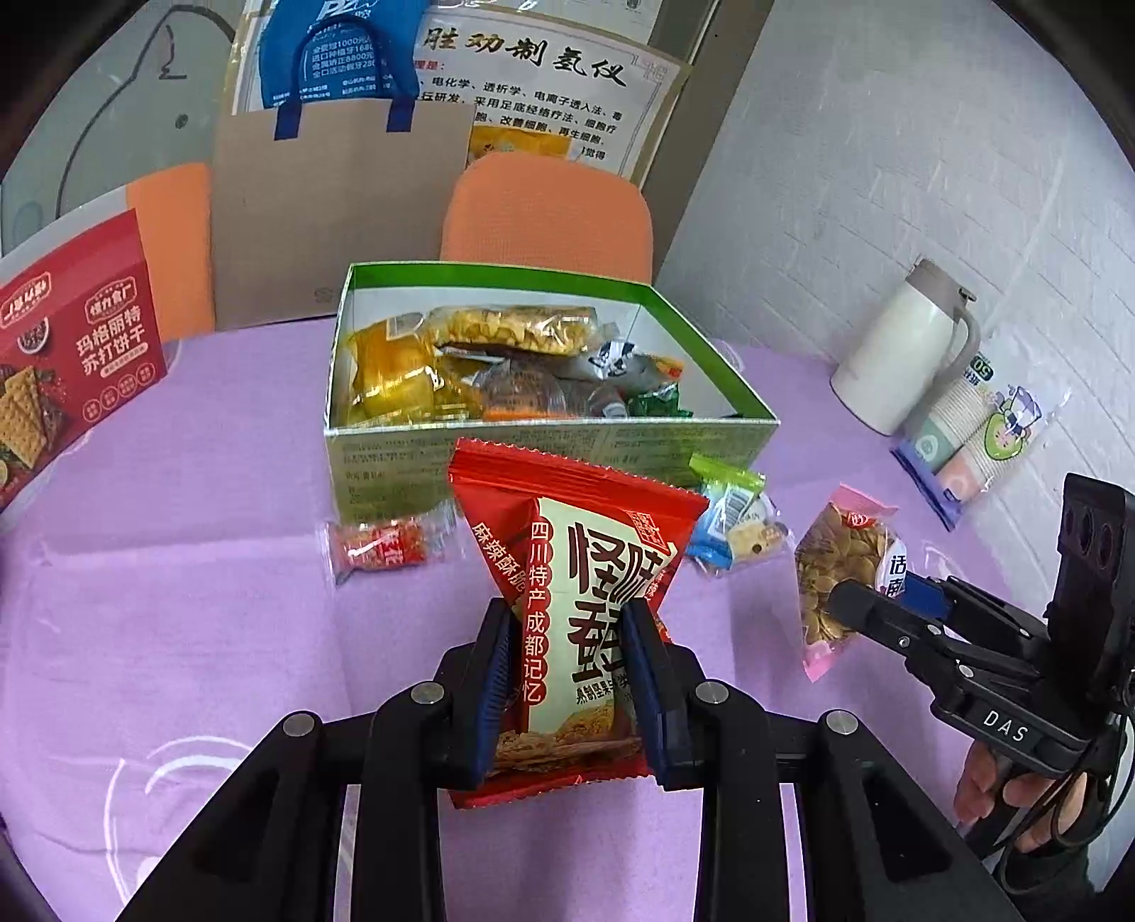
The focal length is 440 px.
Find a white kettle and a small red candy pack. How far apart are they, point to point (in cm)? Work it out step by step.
White kettle: at (901, 355), depth ≈ 43.4 cm
Small red candy pack: at (384, 543), depth ≈ 19.3 cm
Gap in the image plane ≈ 56.7 cm
Depth gap = 43.4 − 19.3 = 24.1 cm
Distance = √(gap in the image plane² + depth gap²) = √(56.7² + 24.1²) = 61.6 cm
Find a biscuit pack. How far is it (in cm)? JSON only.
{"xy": [731, 522], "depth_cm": 24.6}
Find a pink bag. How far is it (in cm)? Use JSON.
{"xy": [838, 568], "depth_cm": 16.1}
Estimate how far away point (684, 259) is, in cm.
95.4
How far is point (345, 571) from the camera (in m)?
0.19
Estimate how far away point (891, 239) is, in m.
0.47
